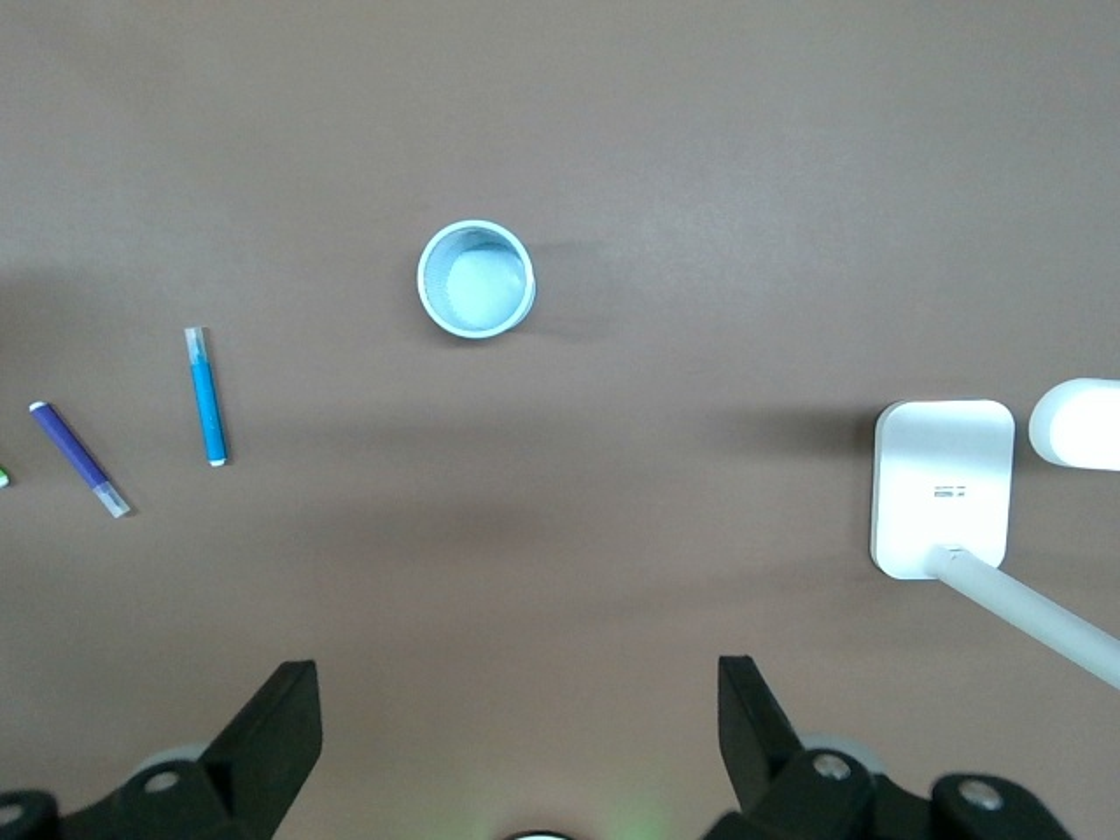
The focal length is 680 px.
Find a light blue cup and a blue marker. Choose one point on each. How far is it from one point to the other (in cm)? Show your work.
Light blue cup: at (476, 280), depth: about 60.6 cm
Blue marker: at (44, 412), depth: about 64.1 cm
Gap in the image plane: about 43.4 cm
Depth gap = 64.1 - 60.6 = 3.5 cm
Straight-line distance = sqrt(gap in the image plane^2 + depth gap^2) = sqrt(43.4^2 + 3.5^2) = 43.5 cm
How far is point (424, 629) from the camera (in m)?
0.677
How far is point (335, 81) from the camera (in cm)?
59.1
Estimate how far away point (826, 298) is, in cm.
60.9
